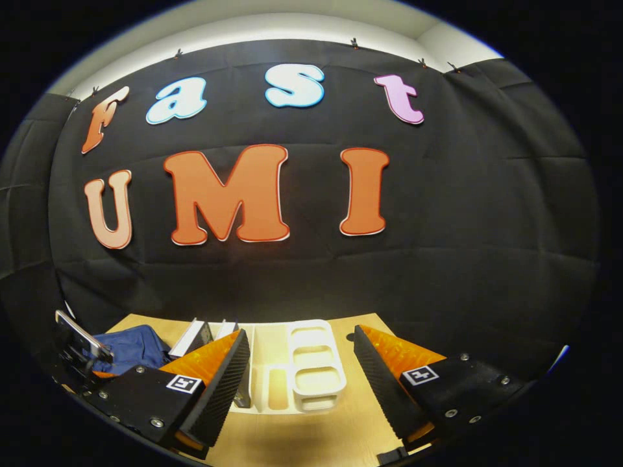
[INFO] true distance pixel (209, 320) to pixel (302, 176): 67.3 centimetres
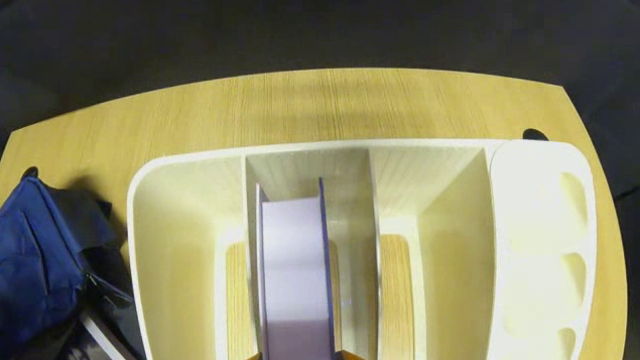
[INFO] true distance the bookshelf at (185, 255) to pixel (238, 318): 10.4 centimetres
